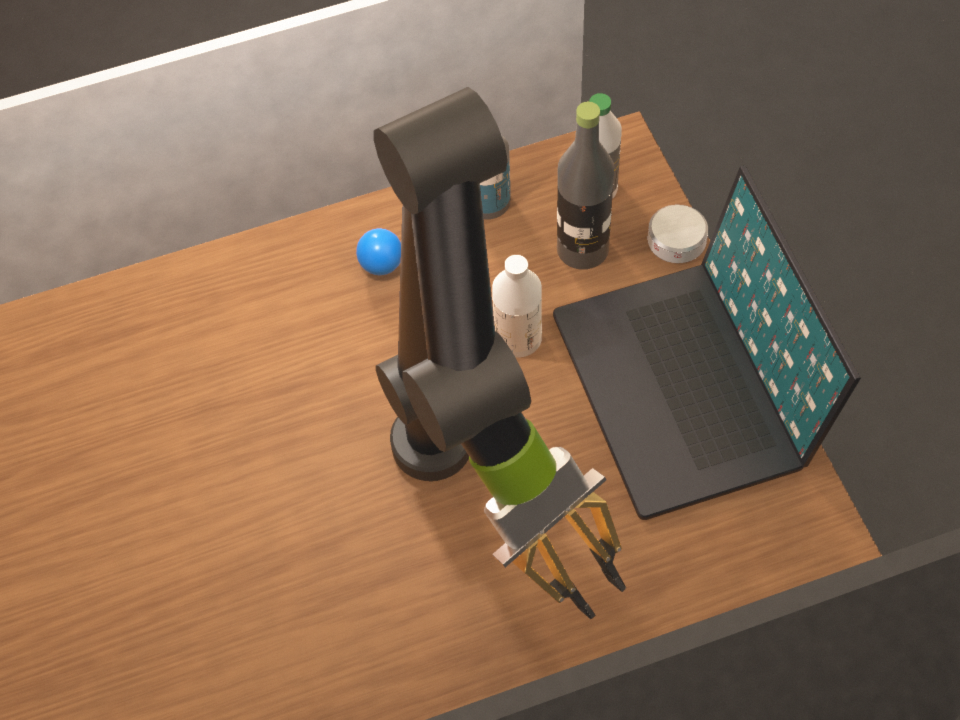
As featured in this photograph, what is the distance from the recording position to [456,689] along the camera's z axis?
1806 mm

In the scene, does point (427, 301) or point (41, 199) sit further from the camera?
point (41, 199)

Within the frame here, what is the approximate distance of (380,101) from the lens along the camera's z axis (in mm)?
2441

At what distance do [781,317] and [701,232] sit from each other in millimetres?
248

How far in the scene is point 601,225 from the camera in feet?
6.707

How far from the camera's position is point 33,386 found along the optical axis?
2055 millimetres

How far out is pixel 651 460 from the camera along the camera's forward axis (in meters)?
1.946

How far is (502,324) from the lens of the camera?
1991mm

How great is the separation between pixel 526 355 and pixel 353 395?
0.807 ft

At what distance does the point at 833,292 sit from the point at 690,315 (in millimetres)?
876

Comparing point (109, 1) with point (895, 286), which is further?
point (109, 1)

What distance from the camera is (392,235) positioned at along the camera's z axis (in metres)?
2.096

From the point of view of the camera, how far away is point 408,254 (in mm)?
1451

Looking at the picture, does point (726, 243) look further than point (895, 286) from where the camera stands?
No

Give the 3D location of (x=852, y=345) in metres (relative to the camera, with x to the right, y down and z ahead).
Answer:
(0.702, -0.027, 2.780)

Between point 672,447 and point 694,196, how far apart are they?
44.42 inches

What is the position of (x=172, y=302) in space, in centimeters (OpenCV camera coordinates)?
(-44.2, -8.3, 212.0)
